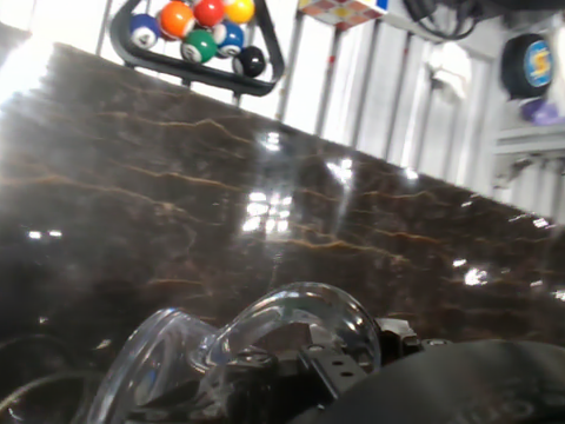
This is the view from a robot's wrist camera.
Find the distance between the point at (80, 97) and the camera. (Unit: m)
0.360 m
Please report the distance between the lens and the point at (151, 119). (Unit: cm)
38.9 cm
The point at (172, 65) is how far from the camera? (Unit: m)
0.394 m
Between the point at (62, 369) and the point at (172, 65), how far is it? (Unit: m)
0.228 m
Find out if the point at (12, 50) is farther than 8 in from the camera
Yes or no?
yes
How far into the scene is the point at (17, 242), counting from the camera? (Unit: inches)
13.3 in
